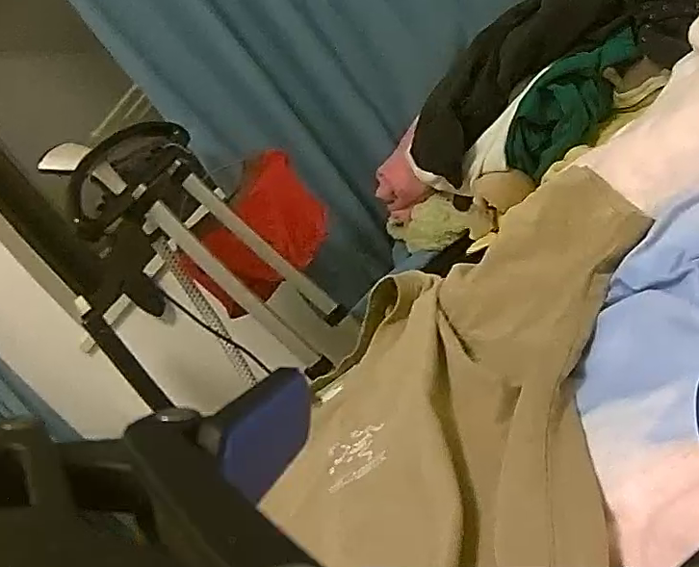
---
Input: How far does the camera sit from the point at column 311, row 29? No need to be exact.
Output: 1521 mm
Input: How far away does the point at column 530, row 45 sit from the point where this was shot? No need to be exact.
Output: 1120 mm
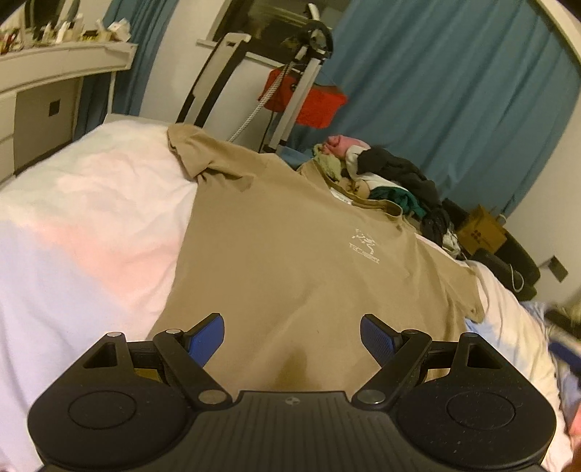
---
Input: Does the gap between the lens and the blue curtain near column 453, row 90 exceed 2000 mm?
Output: no
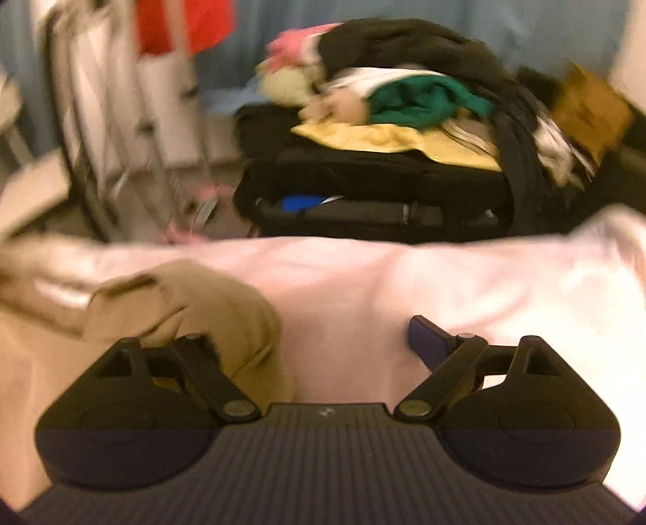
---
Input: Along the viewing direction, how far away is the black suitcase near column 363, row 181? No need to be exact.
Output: 585 mm
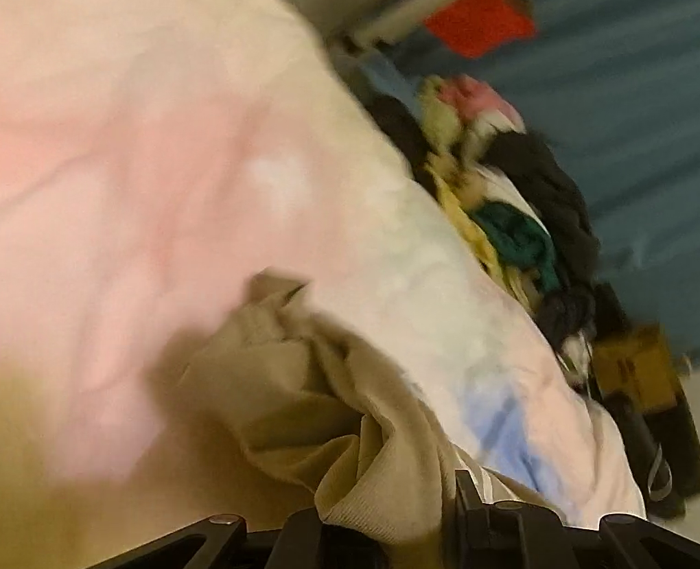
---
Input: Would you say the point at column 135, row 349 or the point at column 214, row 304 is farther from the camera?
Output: the point at column 214, row 304
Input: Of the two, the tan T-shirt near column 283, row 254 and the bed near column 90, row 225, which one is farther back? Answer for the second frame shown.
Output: the tan T-shirt
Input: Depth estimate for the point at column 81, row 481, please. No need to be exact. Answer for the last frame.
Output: 162 mm
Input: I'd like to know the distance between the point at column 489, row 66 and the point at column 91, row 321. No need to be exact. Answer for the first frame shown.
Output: 843 mm
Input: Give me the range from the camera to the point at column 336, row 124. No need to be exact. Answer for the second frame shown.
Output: 1348 mm
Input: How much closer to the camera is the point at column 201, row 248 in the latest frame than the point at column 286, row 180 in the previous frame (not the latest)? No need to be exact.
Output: 338 mm
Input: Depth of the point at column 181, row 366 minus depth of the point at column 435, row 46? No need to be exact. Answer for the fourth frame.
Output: -1106 mm
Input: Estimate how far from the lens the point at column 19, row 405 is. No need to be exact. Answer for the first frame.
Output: 1825 mm
